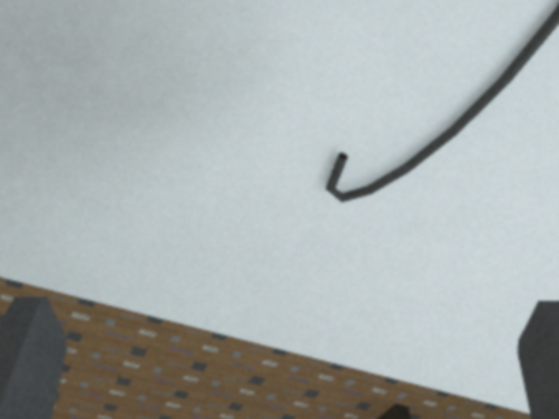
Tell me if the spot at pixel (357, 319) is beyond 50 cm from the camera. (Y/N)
N
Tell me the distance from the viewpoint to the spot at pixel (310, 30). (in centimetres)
Close to 19.4 cm.
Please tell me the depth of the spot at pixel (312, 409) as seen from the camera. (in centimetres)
Maybe 174.9 cm.
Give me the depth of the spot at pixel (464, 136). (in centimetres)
It's 22.0 cm away.
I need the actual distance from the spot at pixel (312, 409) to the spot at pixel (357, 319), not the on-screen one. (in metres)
Close to 1.535 m.
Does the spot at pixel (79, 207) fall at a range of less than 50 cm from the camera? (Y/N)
Y
